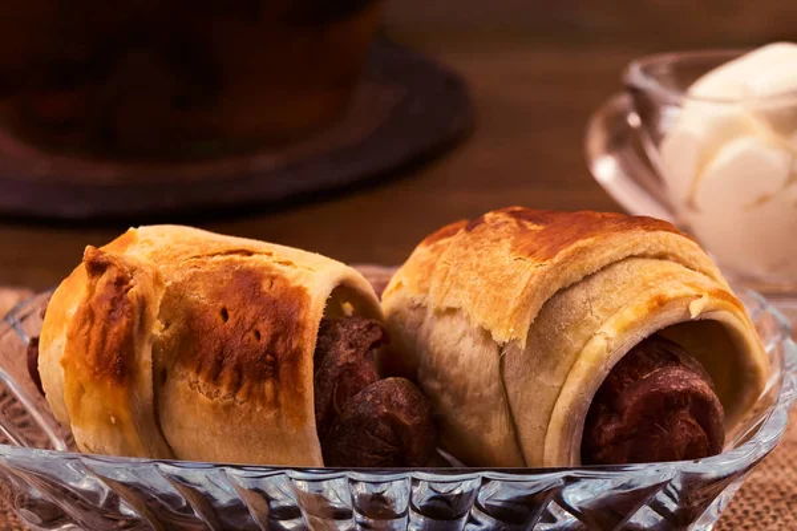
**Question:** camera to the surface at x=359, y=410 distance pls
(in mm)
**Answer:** about 344 millimeters

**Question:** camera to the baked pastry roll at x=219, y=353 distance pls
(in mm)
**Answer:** about 347 millimeters

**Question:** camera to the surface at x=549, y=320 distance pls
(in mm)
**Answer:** about 347 millimeters

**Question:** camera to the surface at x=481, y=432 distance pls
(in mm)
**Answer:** about 355 millimeters

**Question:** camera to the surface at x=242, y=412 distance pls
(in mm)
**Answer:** about 344 millimeters

